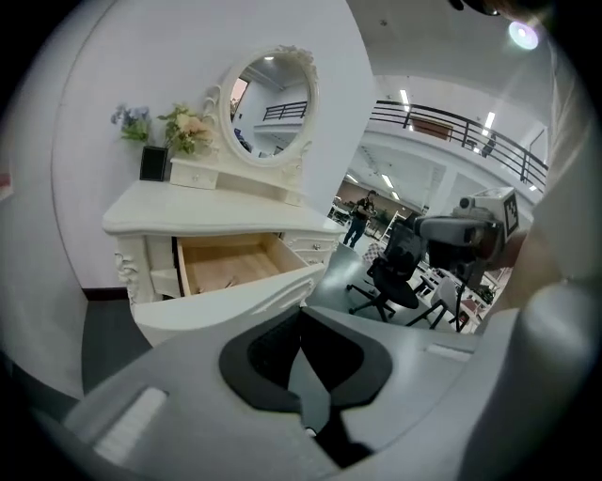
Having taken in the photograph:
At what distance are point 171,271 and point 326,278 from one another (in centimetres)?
163.5

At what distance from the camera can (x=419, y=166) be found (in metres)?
2.491

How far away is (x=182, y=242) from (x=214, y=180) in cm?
28.6

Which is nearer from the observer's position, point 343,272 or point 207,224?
point 207,224

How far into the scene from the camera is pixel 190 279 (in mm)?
288

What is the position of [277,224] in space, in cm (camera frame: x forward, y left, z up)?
(46.0, 7.6, 4.5)

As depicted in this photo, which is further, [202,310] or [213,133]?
[213,133]

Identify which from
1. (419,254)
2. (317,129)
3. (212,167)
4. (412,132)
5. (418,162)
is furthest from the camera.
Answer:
(418,162)

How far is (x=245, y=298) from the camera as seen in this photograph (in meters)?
0.201

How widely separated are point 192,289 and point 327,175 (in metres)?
1.144

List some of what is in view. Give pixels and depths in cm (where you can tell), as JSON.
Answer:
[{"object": "oval mirror", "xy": [268, 105]}, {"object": "open drawer", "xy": [230, 263], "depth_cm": 40.3}]

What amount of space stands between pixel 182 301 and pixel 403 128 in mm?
3964

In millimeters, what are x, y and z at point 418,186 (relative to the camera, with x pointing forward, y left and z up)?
(3590, -3696, 1624)

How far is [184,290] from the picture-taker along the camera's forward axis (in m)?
0.188

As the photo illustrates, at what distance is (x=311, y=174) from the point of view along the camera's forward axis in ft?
3.169

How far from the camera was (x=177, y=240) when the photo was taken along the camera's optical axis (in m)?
0.274

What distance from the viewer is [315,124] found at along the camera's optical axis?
747 mm

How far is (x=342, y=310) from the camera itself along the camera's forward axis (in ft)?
4.193
